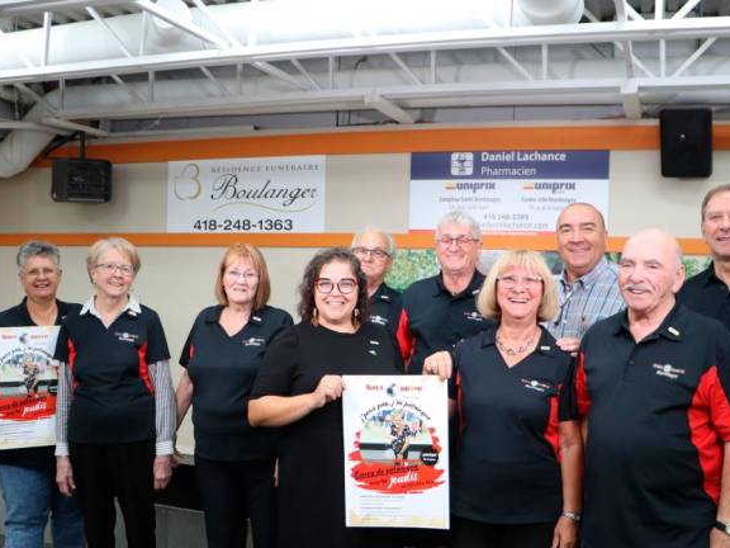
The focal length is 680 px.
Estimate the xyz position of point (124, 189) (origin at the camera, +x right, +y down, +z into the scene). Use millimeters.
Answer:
(-2222, -781, 6386)

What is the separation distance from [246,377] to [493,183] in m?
3.21

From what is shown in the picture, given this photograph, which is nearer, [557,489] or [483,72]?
[557,489]

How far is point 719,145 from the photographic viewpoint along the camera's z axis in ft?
15.3

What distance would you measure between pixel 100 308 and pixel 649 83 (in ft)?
10.9

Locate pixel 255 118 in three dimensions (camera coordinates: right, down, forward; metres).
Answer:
(-0.96, -1.36, 6.00)

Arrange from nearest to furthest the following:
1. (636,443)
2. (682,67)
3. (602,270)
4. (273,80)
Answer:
(636,443) < (602,270) < (682,67) < (273,80)

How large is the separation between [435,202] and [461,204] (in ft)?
0.72

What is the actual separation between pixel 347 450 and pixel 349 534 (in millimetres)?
258

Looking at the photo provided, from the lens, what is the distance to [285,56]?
3.83 metres

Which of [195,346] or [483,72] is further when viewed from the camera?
[483,72]

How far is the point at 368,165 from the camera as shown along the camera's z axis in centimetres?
559

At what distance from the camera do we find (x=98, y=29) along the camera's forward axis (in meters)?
4.46

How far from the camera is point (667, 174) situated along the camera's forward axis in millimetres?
4685

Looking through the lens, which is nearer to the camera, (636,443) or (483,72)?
(636,443)

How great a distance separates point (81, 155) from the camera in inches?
251

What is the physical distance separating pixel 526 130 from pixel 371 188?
1.32m

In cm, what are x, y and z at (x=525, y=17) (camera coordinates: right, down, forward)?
(80, -128, 337)

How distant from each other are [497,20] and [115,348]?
8.02 ft

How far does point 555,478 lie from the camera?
194cm

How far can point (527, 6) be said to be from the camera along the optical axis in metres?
3.19

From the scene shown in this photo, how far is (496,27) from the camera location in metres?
3.43

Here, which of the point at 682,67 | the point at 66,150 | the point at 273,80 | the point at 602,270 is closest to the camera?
the point at 602,270
